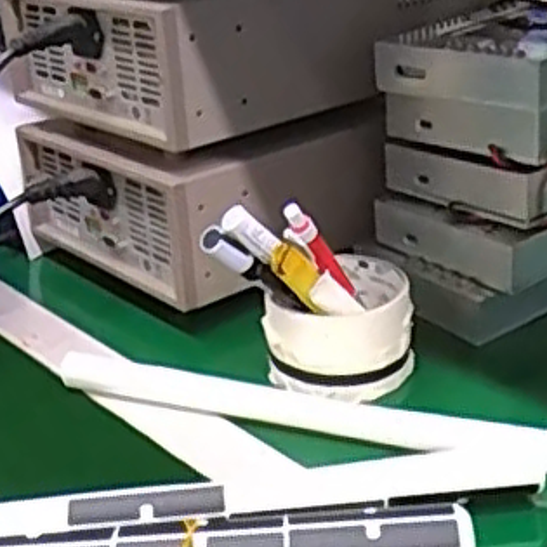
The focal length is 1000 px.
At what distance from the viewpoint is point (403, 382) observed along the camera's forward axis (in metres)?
0.600

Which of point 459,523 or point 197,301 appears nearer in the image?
point 459,523

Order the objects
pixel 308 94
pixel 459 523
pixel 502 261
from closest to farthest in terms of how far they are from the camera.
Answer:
pixel 459 523 < pixel 502 261 < pixel 308 94

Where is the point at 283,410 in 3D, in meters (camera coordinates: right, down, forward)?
(0.006, 0.077, 0.570)

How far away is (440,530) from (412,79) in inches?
12.05

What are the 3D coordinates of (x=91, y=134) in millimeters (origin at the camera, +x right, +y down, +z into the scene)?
(-134, -102, 733)

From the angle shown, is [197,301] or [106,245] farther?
[106,245]

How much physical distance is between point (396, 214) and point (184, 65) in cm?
18.3

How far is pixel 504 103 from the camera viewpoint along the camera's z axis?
601 mm

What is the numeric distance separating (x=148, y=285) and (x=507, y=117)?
10.55 inches

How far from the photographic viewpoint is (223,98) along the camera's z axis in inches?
24.81

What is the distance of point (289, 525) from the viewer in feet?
1.428

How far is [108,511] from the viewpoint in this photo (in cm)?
46.9

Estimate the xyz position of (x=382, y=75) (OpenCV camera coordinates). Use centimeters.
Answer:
(7.1, -12.8, 64.3)

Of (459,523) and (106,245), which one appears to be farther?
(106,245)

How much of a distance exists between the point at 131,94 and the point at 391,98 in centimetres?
17.4

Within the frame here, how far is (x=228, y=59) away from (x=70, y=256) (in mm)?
249

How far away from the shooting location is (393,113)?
67.8 centimetres

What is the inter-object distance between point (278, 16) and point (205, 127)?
0.088m

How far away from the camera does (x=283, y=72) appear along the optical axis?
0.664m

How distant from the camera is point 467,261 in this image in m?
0.642

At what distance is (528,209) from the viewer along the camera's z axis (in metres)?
0.619

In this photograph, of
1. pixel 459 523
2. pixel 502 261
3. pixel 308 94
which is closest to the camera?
pixel 459 523
